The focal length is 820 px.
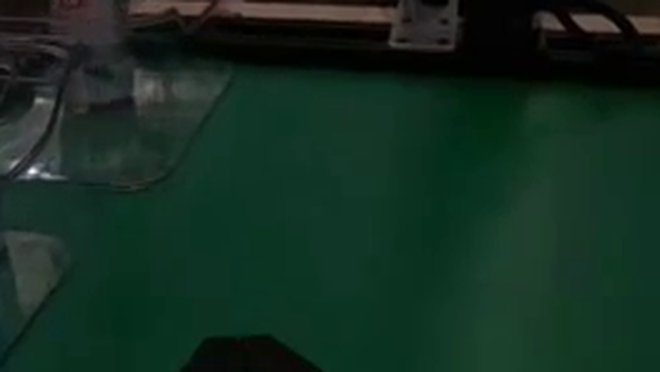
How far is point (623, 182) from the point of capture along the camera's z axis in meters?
0.514

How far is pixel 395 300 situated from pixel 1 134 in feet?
1.004

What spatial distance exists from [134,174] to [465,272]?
0.206 metres

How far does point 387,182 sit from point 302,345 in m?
0.163

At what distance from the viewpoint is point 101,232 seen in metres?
0.434

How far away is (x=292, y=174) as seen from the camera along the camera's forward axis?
50.5cm

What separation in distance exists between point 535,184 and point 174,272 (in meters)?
0.223

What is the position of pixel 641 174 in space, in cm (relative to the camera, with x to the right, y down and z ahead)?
(17.7, -0.5, 52.4)

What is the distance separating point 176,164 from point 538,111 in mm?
257

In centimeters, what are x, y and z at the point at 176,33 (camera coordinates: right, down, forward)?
(-13.3, -13.1, 69.9)

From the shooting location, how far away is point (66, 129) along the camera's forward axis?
1.790ft

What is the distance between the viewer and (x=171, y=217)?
0.452 m

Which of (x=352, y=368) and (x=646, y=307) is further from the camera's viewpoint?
(x=646, y=307)

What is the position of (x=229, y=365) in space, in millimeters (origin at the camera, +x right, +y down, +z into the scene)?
(-12, 21, 93)

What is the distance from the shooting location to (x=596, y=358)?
1.214 feet

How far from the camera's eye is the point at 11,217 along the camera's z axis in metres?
0.441

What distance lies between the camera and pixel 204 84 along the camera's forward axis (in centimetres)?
63.0

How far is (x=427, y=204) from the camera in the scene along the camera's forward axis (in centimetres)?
48.1

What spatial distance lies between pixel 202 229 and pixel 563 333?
185mm
